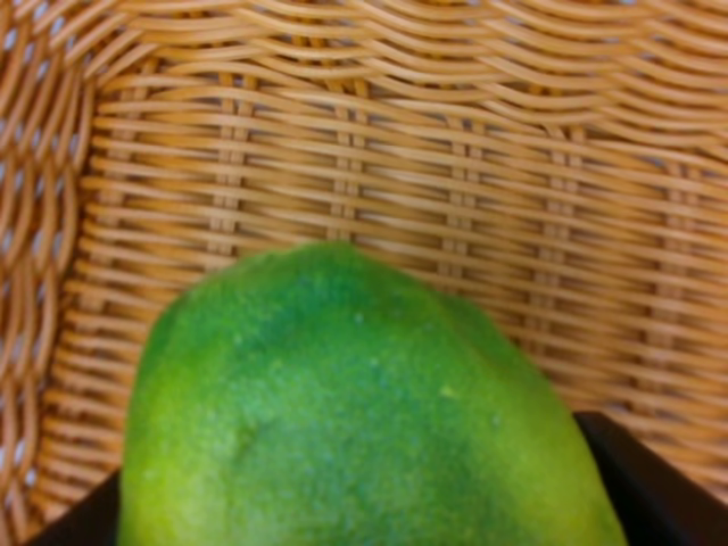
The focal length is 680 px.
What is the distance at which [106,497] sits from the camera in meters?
0.106

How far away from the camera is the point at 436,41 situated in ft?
0.569

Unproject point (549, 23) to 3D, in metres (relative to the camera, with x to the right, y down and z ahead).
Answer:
(0.046, -0.062, 0.169)

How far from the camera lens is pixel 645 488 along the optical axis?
0.111 meters

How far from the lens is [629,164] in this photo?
176mm

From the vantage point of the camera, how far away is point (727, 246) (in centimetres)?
17.5

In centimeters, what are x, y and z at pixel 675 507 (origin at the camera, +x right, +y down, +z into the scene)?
(4.7, 3.5, 10.4)

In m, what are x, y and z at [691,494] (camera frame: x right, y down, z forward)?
(0.049, 0.032, 0.104)

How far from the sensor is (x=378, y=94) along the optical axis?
178 mm

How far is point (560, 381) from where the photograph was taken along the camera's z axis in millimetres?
178

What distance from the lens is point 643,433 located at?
17.9 centimetres

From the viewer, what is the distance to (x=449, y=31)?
6.72 inches
